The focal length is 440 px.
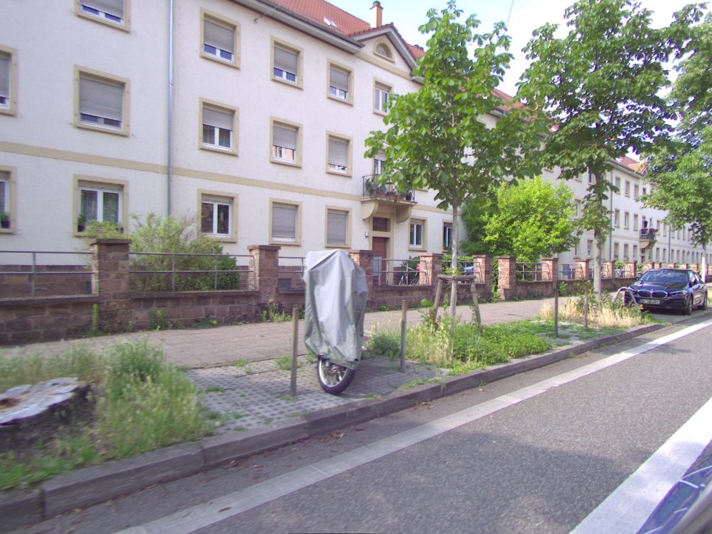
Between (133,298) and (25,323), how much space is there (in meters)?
1.61

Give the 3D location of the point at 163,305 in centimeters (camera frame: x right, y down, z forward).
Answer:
(-356, 69, 805)

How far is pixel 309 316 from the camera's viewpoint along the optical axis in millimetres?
4934

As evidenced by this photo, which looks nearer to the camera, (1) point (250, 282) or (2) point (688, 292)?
(1) point (250, 282)

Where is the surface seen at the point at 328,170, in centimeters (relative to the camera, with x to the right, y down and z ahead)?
(-117, -384, 1821)

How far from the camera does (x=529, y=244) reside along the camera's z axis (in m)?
22.1

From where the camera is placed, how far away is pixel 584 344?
8.20 meters

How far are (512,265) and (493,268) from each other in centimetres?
133

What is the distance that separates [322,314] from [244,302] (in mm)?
4687

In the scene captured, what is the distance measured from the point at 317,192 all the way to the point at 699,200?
1734 cm

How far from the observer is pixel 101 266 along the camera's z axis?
7.34 meters

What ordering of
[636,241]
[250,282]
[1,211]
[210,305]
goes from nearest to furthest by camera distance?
1. [210,305]
2. [250,282]
3. [1,211]
4. [636,241]

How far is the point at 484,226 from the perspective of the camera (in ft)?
74.1

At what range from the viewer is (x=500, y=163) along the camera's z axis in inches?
263

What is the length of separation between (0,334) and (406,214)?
54.6 feet

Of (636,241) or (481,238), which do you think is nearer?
(481,238)

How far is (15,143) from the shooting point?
11136 mm

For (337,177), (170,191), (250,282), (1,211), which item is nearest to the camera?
(250,282)

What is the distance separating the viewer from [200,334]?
303 inches

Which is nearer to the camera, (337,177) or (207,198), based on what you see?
(207,198)

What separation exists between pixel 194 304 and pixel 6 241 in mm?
6643

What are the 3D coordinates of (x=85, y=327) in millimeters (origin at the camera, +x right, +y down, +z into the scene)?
(-4466, 963, 7114)

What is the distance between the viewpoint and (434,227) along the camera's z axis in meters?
23.1
